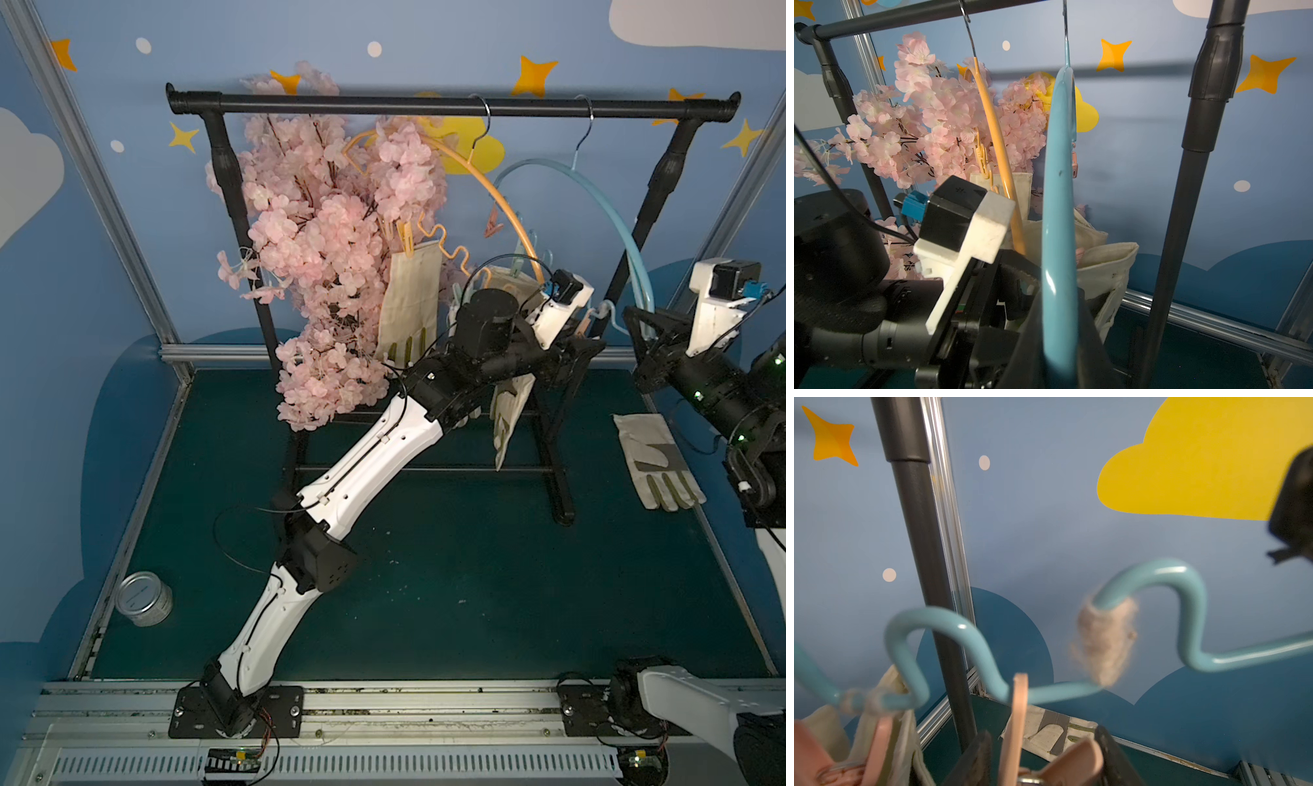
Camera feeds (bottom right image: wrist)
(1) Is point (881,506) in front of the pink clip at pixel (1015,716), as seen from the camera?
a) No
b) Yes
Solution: a
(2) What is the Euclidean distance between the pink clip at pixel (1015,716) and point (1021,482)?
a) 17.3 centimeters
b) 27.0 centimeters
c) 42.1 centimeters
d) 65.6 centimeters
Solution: c
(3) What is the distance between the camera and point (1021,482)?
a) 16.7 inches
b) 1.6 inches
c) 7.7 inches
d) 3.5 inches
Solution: a
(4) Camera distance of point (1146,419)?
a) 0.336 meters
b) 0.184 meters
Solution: a
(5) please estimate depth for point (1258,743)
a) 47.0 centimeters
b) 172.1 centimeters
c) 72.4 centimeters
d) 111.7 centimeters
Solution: a
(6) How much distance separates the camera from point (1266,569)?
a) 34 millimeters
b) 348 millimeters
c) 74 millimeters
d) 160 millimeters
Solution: b
